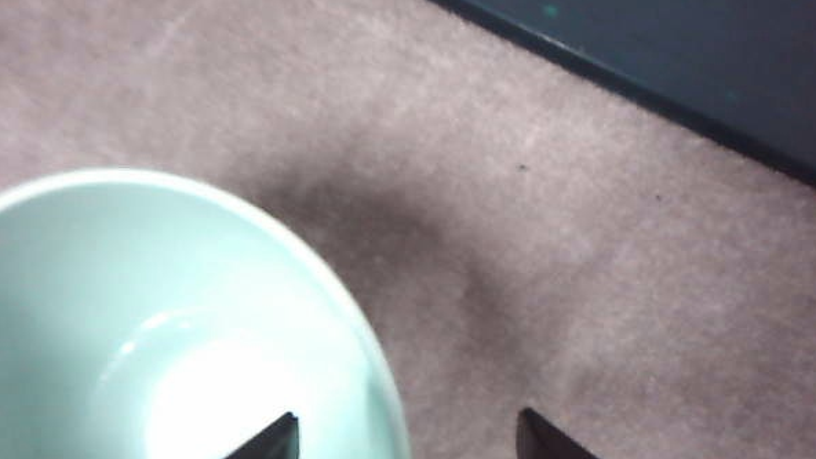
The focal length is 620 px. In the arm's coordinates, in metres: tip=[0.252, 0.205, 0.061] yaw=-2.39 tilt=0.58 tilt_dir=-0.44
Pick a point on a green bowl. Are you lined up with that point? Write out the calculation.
Green bowl: pixel (144, 319)
Where the gripper would land: (411, 430)
Error right in the picture ≈ -0.078 m
Error up in the picture ≈ 0.025 m
Picture right, in the arm's axes = (cos(yaw), sin(yaw)) = (cos(-2.39), sin(-2.39)) = (-0.731, -0.683)
Picture up, in the arm's axes = (-sin(yaw), cos(yaw)) = (0.683, -0.731)
Move = error right × picture right + error up × picture up = -0.078 × (-0.731, -0.683) + 0.025 × (0.683, -0.731) = (0.074, 0.035) m
Target = tip + move = (0.252, 0.205) + (0.074, 0.035) = (0.326, 0.240) m
Length of the move = √(0.074² + 0.035²) = 0.082 m
Lined up (within 0.02 m)? 0.082 ≥ 0.02, so no
